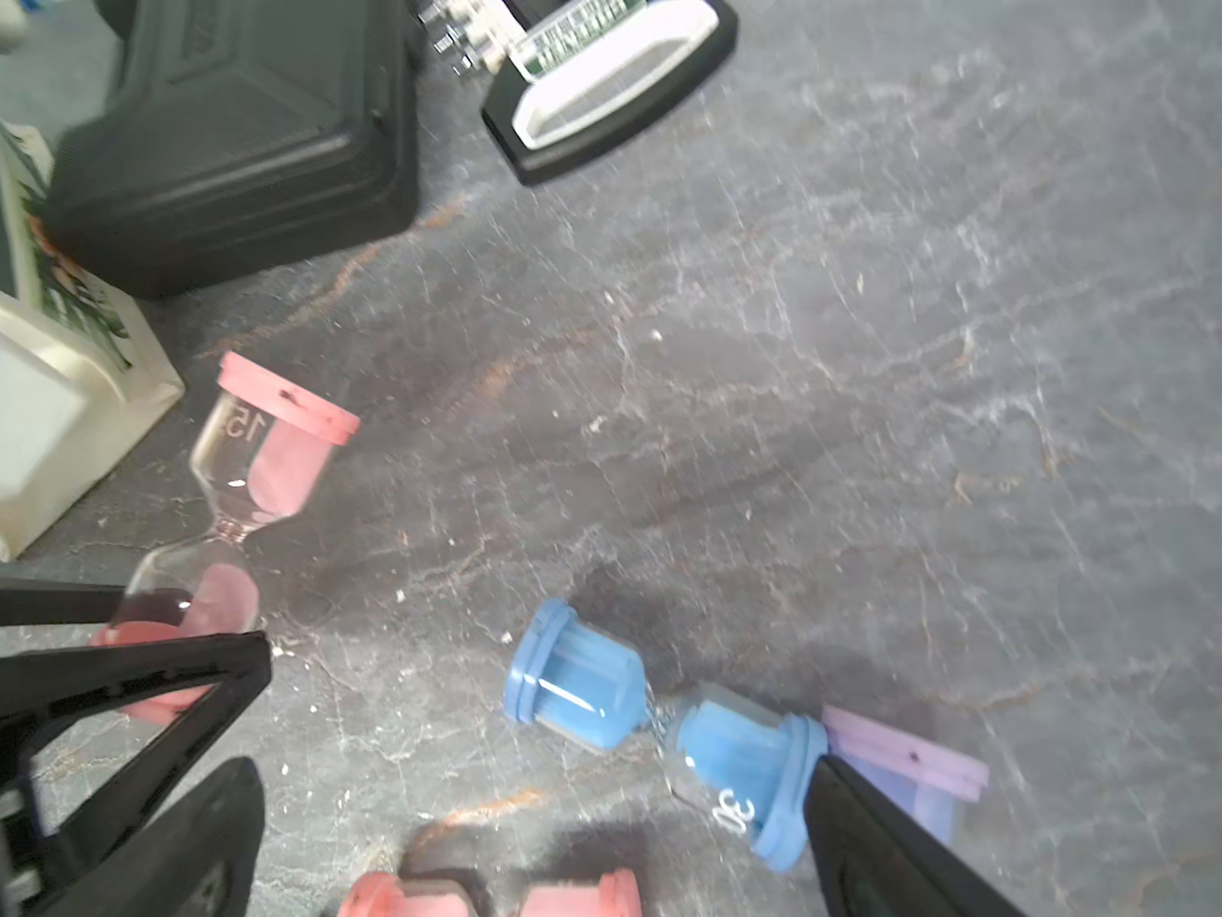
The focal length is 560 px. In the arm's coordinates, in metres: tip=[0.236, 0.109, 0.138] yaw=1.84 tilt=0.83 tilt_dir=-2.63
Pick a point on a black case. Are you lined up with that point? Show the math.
Black case: pixel (242, 164)
Going straight down, the gripper lands at: (616, 750)
Offset right in the image ≈ -0.162 m
Offset up in the image ≈ 0.233 m
Image right, in the arm's axes = (cos(yaw), sin(yaw)) = (cos(1.84), sin(1.84)) = (-0.266, 0.964)
Image up, in the arm's axes = (-sin(yaw), cos(yaw)) = (-0.964, -0.266)
Move = offset right * image right + offset up * image up = -0.162 * (-0.266, 0.964) + 0.233 * (-0.964, -0.266) = (-0.182, -0.218) m
Goal = tip + move = (0.236, 0.109) + (-0.182, -0.218) = (0.054, -0.109) m
Distance to move = sqrt((-0.182)^2 + (-0.218)^2) = 0.284 m
Lined up (within 0.02 m)? 0.284 >= 0.02, so no
